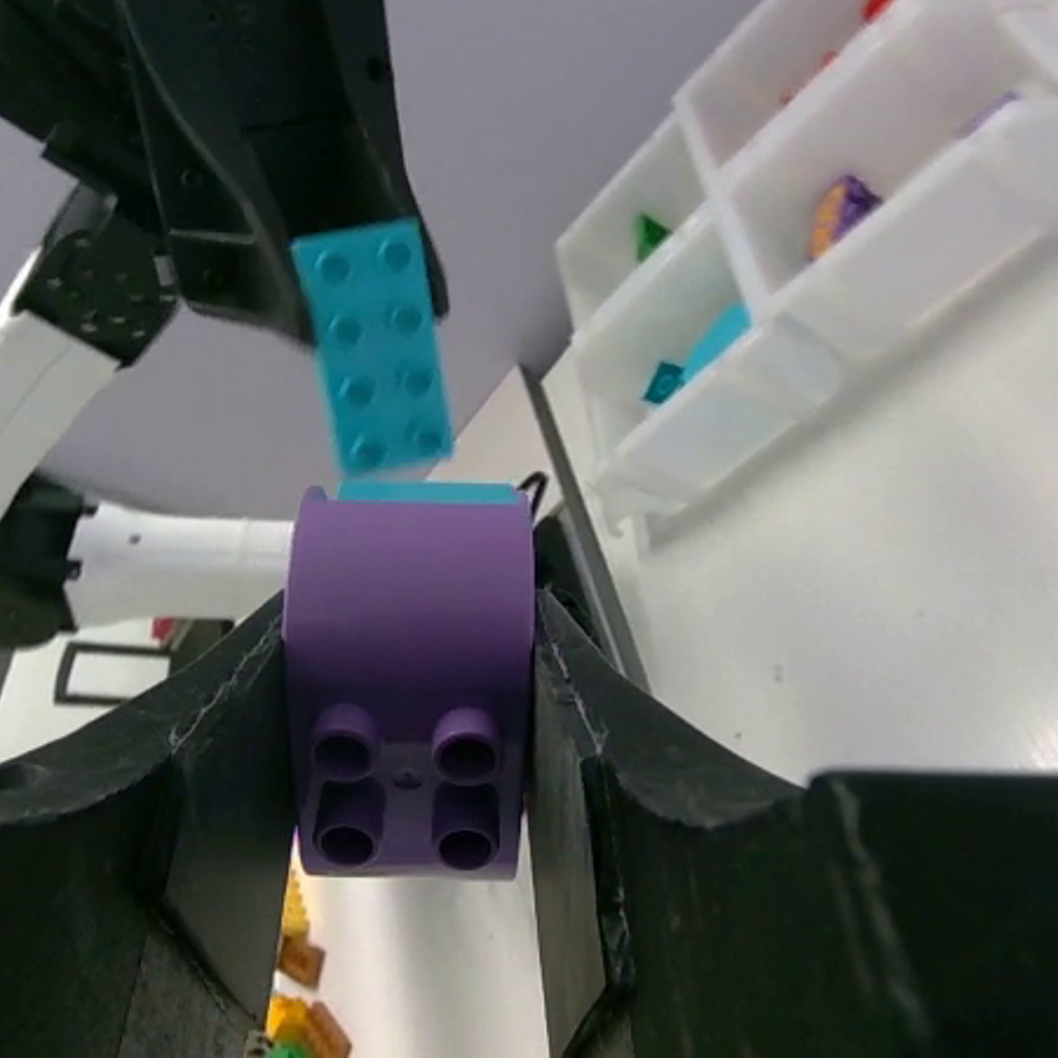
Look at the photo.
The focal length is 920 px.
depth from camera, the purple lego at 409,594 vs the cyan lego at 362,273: closer
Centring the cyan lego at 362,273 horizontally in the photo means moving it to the right.
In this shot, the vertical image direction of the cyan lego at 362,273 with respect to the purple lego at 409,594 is up.
